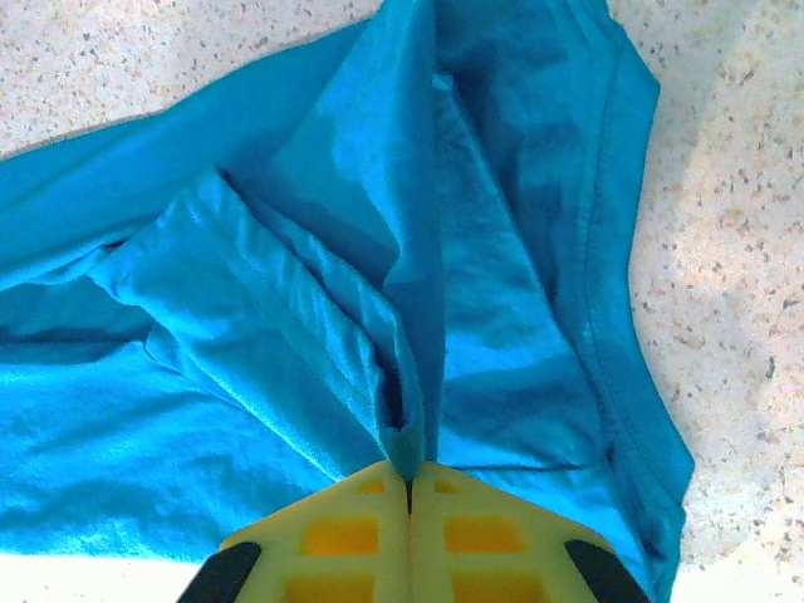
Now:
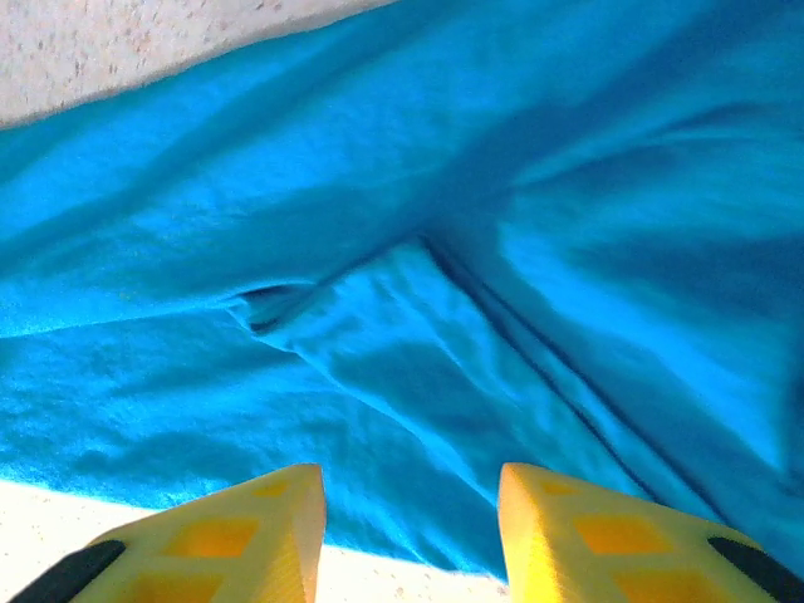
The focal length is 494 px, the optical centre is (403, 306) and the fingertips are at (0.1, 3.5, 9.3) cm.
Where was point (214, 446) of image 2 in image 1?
[122, 488]
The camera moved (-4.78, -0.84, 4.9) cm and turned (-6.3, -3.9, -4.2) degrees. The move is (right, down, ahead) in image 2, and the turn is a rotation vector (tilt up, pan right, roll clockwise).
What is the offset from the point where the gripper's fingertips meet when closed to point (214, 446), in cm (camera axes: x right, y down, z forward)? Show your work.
In image 1: (122, 488)
Lens distortion: small
With the camera's turn undone = (122, 488) rotated by (6.3, 3.9, 4.2) degrees = (163, 405)
Disparity in x = 163 - 214 = -51 px
Pixels from centre = 163 - 403 = -240 px
Depth = (focal length * move right - pixels from centre * move ahead) / disparity = (494 * (-4.78) - (-240) * 4.9) / (-51) = (-2361.32 - (-1176)) / (-51) = -1185.32 / (-51) = 23.2 cm
Right of the camera ~ -9.0 cm
Down from the camera ~ 6.6 cm
From the fingertips = (right, down, depth) - fingertips = (-9.0, 6.6, 23.2) - (0.1, 3.5, 9.3) = (-9.1, 3.1, 13.9) cm
Between the fingers? no
